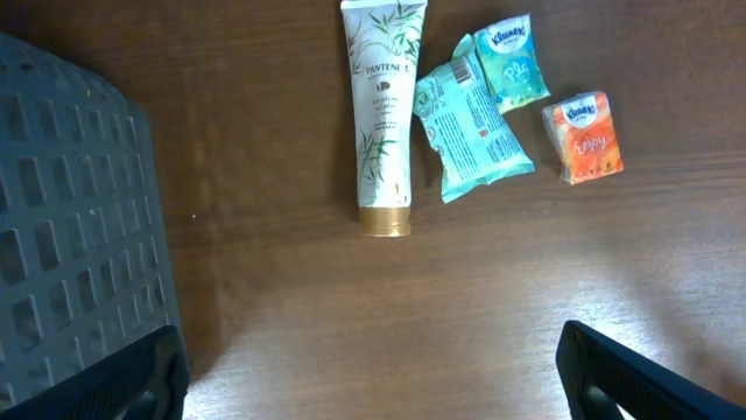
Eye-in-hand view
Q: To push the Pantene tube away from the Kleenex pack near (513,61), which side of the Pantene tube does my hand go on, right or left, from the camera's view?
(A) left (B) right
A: (B)
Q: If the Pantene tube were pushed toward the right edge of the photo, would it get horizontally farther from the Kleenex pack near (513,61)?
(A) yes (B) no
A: (B)
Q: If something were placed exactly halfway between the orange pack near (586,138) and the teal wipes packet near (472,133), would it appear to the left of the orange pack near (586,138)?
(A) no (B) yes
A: (B)
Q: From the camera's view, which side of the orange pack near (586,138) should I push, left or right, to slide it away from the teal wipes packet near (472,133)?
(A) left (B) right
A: (A)
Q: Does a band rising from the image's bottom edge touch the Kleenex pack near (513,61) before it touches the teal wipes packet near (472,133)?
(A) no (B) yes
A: (A)
